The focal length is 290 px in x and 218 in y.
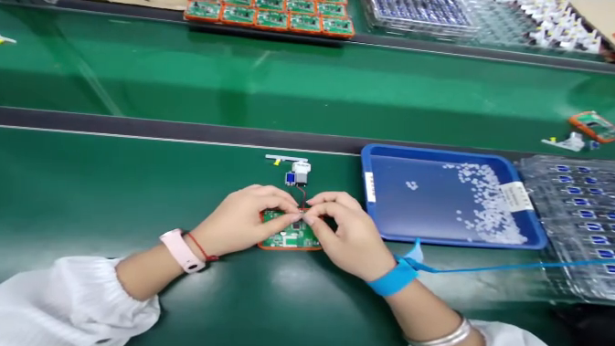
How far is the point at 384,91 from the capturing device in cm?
53.8

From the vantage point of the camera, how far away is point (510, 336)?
26.8 cm

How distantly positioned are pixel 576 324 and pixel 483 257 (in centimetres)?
11.4

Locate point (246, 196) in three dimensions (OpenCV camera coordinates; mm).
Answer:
(-62, 31, 280)

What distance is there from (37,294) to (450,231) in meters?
0.43

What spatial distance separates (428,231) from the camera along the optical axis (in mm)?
374

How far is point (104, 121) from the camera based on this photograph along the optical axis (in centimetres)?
35.8

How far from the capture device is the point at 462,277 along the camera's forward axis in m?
0.37

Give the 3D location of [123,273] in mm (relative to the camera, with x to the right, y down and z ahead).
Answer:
(-155, 113, 224)

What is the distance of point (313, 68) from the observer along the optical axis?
61.9cm

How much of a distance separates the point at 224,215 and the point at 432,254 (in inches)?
10.15

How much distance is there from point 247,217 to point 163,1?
584 mm

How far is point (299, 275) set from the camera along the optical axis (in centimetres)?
31.3

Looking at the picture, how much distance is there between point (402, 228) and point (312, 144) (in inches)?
7.28

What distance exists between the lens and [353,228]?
11.27 inches

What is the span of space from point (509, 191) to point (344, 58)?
16.74 inches

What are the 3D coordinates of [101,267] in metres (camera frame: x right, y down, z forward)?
(-0.176, 0.107, 0.224)

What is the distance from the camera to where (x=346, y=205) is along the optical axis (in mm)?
314
